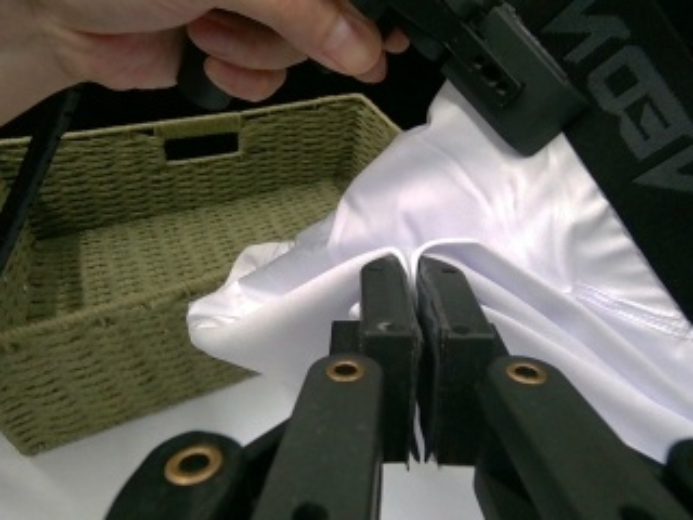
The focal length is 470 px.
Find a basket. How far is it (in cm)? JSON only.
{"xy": [146, 217], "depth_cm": 53.3}
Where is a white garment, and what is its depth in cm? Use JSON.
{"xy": [501, 211], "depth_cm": 13.6}
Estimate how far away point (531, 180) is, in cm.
13.8
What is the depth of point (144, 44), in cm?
17.6
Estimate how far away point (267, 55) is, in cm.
17.3
